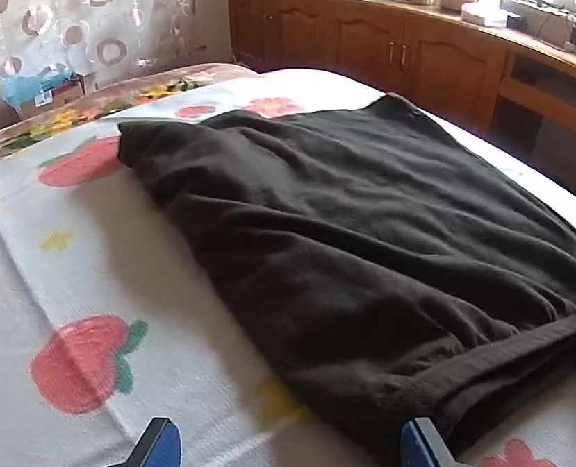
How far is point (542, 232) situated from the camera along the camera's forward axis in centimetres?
21.7

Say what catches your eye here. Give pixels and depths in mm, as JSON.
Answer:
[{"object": "strawberry-and-flower towel", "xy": [37, 245], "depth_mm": 213}, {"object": "black pants", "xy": [335, 245], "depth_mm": 185}]

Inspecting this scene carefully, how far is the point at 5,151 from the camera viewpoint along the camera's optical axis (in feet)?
3.186

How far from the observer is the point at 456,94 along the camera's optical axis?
50.40 inches

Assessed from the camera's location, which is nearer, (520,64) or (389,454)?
(389,454)

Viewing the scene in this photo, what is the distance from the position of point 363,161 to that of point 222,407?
0.576 feet

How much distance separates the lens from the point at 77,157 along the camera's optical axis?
29.6 centimetres

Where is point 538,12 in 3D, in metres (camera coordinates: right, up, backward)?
(0.872, 0.853, -1.216)

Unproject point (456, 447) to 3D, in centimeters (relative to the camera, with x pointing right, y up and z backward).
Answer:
(5.8, -7.0, -12.4)

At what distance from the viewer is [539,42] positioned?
113.2 cm

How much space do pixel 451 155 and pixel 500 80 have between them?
3.547 feet

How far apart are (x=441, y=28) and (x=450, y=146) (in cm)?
115.4

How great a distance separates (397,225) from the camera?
0.200 meters

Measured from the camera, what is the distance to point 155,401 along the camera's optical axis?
14.0cm

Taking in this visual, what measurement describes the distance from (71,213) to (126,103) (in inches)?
41.23

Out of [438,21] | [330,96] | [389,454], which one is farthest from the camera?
[438,21]

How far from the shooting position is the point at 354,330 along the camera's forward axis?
0.152 metres

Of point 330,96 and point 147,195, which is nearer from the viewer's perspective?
point 147,195
